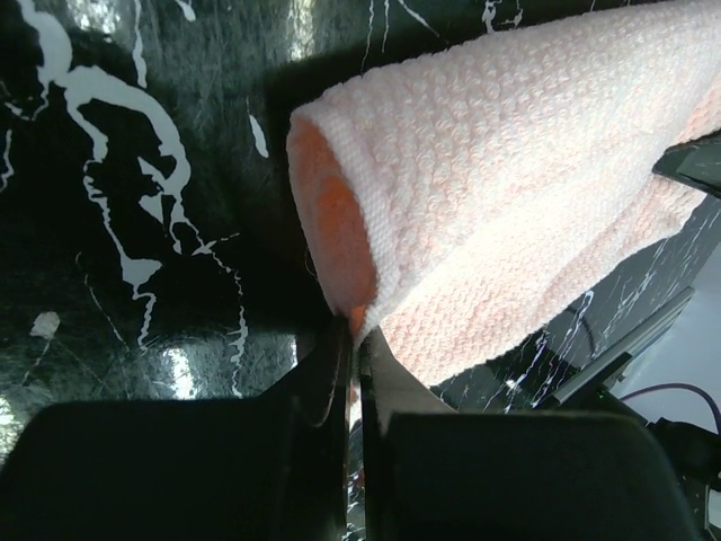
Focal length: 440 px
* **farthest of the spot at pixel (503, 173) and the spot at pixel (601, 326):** the spot at pixel (601, 326)
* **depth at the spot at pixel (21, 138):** 7.1 centimeters
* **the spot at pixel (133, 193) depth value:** 8.7 centimeters
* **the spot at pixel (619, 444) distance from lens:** 3.3 centimeters
